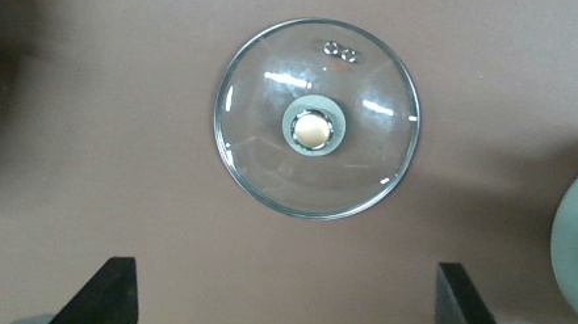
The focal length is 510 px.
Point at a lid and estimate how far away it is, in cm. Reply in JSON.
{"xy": [318, 118], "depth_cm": 54.7}
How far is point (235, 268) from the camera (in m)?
0.64
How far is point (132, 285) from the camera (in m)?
0.15
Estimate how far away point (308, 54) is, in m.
0.59
